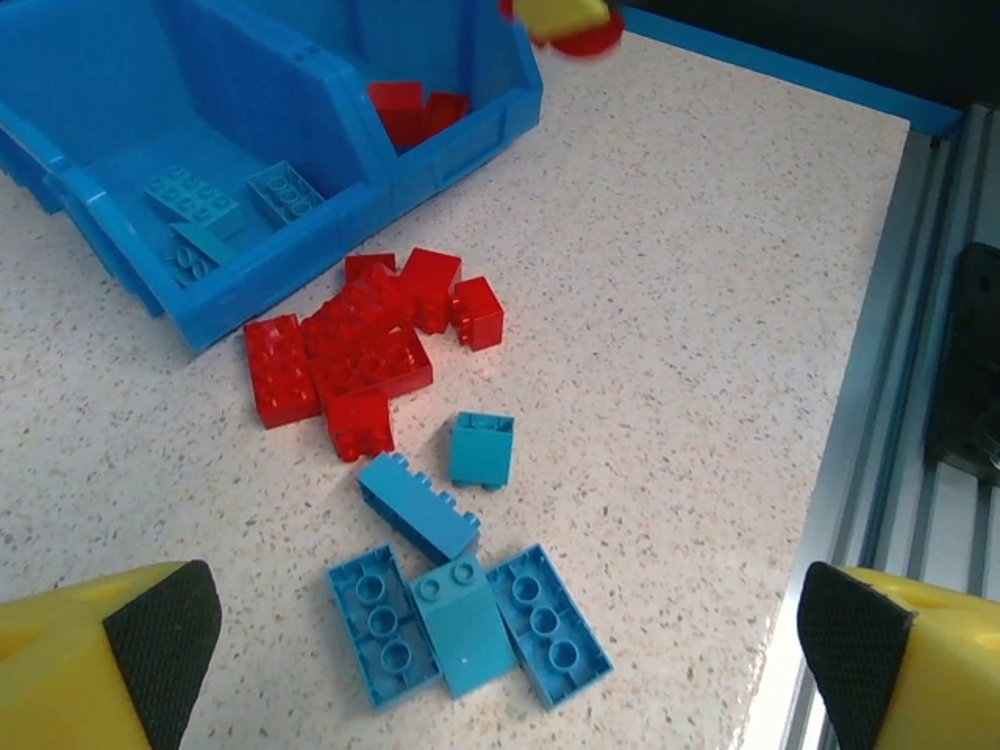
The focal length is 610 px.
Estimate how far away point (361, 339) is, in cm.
34.8
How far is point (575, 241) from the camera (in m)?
0.437
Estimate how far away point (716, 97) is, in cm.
54.9
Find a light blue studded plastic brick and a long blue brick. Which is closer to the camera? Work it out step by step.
Light blue studded plastic brick: pixel (453, 597), depth ≈ 25.8 cm
Long blue brick: pixel (425, 516), depth ≈ 28.6 cm
Comparison: 25.8 < 28.6
Closer to the camera: light blue studded plastic brick
